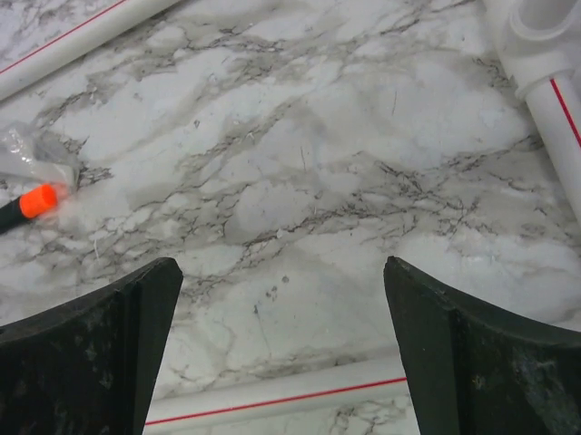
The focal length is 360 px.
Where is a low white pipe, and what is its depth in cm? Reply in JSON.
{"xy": [273, 398], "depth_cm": 25.3}
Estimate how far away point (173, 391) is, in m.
0.304
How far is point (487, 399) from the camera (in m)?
0.070
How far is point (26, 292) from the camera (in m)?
0.371
